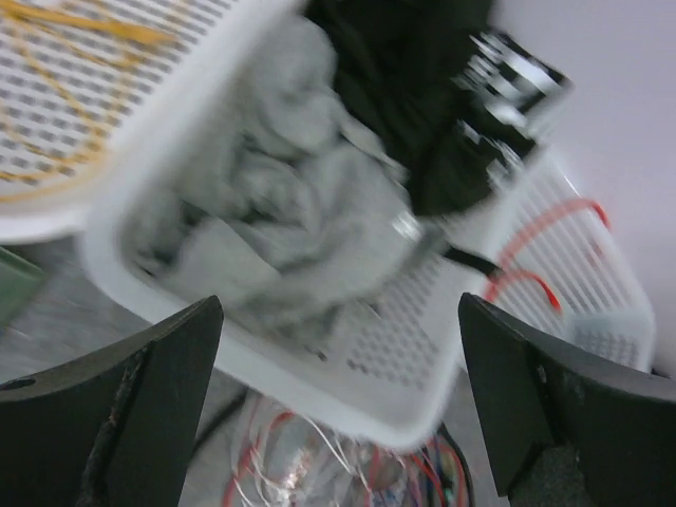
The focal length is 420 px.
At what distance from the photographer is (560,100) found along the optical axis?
1.079 feet

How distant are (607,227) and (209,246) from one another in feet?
1.646

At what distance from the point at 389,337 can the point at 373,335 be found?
16 mm

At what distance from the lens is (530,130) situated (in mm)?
338

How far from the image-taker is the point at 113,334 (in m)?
0.285

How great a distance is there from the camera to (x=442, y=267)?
37.4cm

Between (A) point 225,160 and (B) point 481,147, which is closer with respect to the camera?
(A) point 225,160

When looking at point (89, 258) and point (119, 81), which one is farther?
point (119, 81)

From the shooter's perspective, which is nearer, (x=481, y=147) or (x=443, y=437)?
(x=481, y=147)

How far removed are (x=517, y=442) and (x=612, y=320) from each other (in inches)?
23.80

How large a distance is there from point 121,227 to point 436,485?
41.9cm

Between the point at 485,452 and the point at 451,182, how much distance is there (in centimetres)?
36.9

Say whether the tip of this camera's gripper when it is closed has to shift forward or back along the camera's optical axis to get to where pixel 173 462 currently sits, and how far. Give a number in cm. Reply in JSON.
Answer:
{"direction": "back", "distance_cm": 4.2}

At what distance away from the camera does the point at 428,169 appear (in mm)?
317

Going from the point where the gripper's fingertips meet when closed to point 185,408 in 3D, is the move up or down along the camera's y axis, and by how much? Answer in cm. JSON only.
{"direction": "down", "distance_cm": 2.4}

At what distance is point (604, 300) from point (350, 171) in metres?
0.481

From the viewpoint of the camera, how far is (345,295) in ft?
1.046

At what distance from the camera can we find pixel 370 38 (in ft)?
1.060

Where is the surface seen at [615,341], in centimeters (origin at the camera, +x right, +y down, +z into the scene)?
(38.4, 12.3, 58.0)

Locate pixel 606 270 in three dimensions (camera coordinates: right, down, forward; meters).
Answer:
(0.357, 0.022, 0.557)

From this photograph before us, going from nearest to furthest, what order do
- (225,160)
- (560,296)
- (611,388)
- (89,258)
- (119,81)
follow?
1. (611,388)
2. (89,258)
3. (225,160)
4. (119,81)
5. (560,296)

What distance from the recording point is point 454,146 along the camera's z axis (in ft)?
1.058

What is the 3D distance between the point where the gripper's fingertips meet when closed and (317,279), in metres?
0.149

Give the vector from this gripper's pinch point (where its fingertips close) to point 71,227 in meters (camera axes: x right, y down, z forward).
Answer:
(-0.132, -0.032, 0.051)

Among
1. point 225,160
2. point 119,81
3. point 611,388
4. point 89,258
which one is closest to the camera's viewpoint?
point 611,388

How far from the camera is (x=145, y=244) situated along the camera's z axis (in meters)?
0.221

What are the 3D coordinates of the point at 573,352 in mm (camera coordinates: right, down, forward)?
(51, 22, 92)
